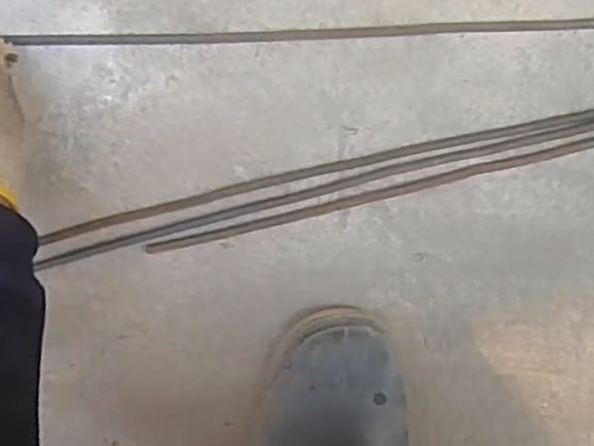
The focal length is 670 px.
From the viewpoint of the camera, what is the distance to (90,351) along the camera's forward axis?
0.529 metres

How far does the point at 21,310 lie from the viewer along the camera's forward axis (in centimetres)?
37.3

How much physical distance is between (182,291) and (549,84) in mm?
305

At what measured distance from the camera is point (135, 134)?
1.634 feet

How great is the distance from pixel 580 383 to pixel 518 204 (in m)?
0.142

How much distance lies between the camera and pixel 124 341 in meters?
0.527

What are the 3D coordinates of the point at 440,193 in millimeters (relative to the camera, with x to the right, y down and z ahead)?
(104, -22, 471)

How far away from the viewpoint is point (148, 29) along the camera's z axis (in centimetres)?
48.2

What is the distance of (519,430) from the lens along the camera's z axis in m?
0.495

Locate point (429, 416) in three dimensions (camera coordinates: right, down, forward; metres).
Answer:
(0.101, 0.144, 0.501)

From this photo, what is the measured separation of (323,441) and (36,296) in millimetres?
204

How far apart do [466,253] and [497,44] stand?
0.492 feet

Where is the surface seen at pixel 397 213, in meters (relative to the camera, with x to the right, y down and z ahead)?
(0.074, -0.008, 0.477)

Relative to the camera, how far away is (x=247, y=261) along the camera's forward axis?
0.497 m

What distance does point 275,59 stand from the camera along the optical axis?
471 millimetres

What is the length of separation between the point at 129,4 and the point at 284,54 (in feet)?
0.383

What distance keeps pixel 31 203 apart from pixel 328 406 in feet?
0.855

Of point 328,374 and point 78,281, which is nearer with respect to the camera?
point 328,374

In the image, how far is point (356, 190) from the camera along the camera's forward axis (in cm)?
47.9
